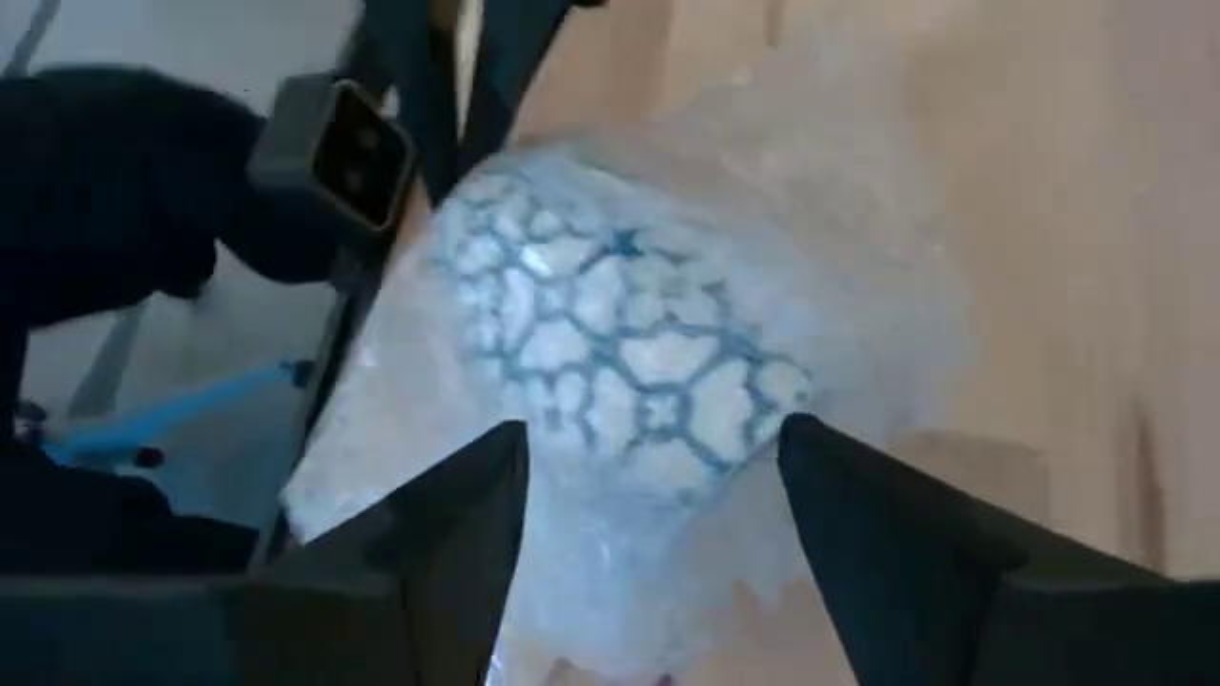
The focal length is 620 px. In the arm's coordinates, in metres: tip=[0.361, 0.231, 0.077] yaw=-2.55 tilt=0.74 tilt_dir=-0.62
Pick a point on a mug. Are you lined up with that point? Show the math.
Mug: pixel (609, 343)
Where the gripper would land if lowered vertically: (679, 457)
Offset right in the picture ~ -0.013 m
Offset up in the picture ~ 0.022 m
Picture right, in the arm's axes = (cos(yaw), sin(yaw)) = (cos(-2.55), sin(-2.55)) = (-0.830, -0.558)
Picture up, in the arm's axes = (-sin(yaw), cos(yaw)) = (0.558, -0.830)
Move = offset right * picture right + offset up * picture up = -0.013 * (-0.830, -0.558) + 0.022 * (0.558, -0.830) = (0.023, -0.011) m
Target = tip + move = (0.361, 0.231) + (0.023, -0.011) = (0.384, 0.220) m
Length of the move = sqrt(0.023**2 + (-0.011)**2) = 0.025 m
Lined up (within 0.02 m)? 0.025 >= 0.02, so no
